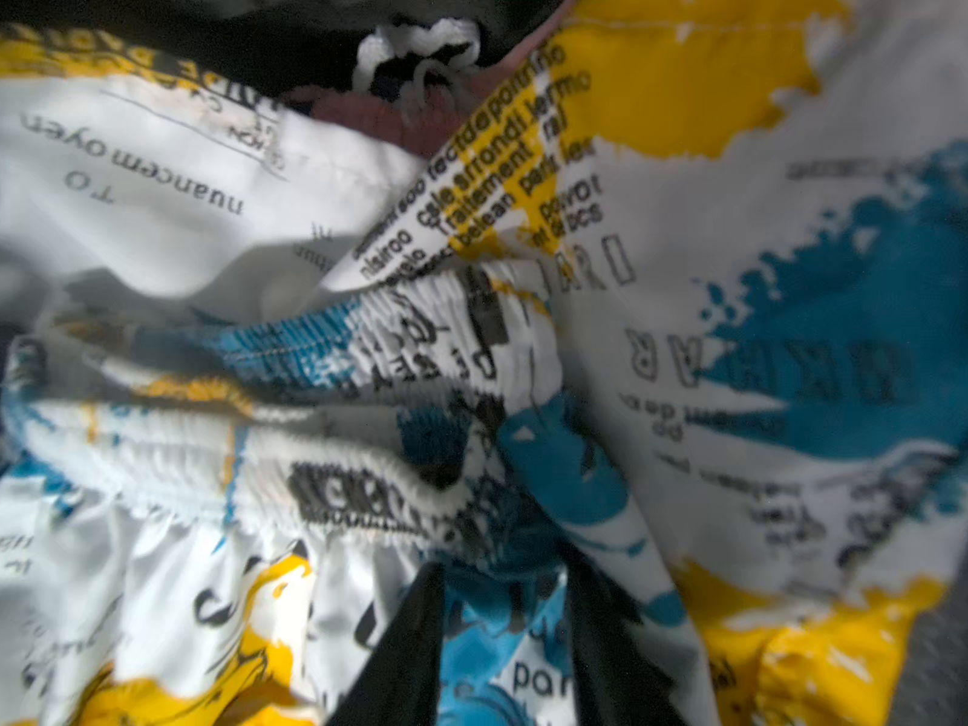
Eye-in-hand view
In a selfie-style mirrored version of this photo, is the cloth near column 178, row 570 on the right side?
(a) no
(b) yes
b
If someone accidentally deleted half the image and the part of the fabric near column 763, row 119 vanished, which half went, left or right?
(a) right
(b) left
a
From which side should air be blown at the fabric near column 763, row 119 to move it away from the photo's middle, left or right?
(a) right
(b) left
b
